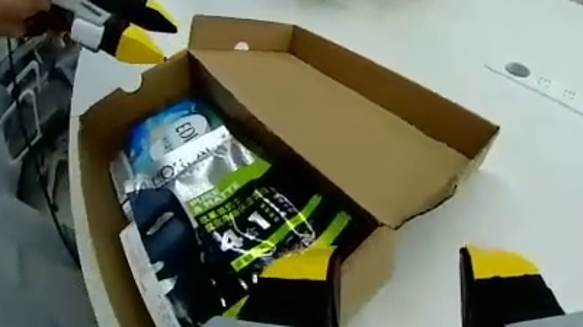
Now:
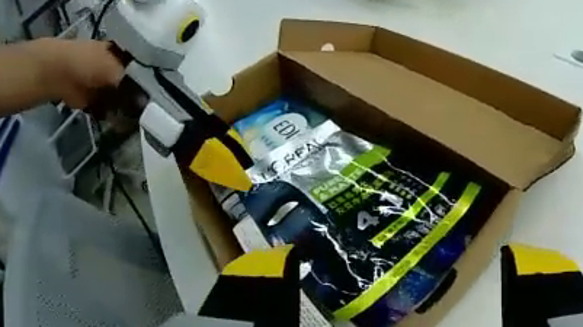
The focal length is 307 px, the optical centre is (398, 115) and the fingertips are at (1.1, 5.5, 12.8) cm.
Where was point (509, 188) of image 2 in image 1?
[378, 224]
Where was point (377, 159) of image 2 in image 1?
[255, 173]
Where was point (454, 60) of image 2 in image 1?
[370, 67]
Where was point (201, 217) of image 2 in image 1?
[91, 219]
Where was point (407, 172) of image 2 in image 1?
[280, 192]
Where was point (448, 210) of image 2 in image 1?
[313, 239]
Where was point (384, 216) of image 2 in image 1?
[249, 238]
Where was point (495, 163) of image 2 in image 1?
[371, 191]
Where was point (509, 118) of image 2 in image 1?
[420, 133]
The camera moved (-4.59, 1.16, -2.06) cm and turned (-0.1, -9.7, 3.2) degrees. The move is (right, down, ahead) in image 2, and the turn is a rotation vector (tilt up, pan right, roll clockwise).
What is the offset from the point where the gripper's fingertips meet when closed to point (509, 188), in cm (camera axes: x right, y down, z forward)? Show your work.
In image 1: (378, 224)
Lens distortion: too large to triangulate
Estimated depth ≈ 16.7 cm
Right of the camera ≈ 6.5 cm
Down from the camera ≈ 4.3 cm
From the fingertips = (right, down, depth) − fingertips = (6.5, 4.3, 16.7) − (1.1, 5.5, 12.8) = (5.4, -1.2, 3.9) cm
Is that point where the fingertips would close? no
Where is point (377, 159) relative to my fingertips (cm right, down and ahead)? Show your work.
In image 1: (255, 173)
Lens distortion: too large to triangulate
Estimated depth ≈ 22.8 cm
Right of the camera = (x − centre x) × depth / focal length = (377 − 398) × 22.8 / 307 = -1.6 cm
Down from the camera = (y − centre y) × depth / focal length = (159 − 115) × 22.8 / 307 = 3.3 cm
From the fingertips = (right, down, depth) − fingertips = (-1.6, 3.3, 22.8) − (1.1, 5.5, 12.8) = (-2.7, -2.2, 10.0) cm
Is that point where the fingertips would close? no
